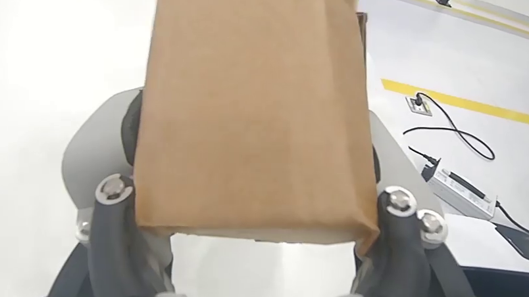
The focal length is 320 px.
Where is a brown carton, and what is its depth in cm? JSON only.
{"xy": [253, 135], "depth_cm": 8.7}
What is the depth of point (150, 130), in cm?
9.0
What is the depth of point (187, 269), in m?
0.243
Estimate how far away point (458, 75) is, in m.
2.033
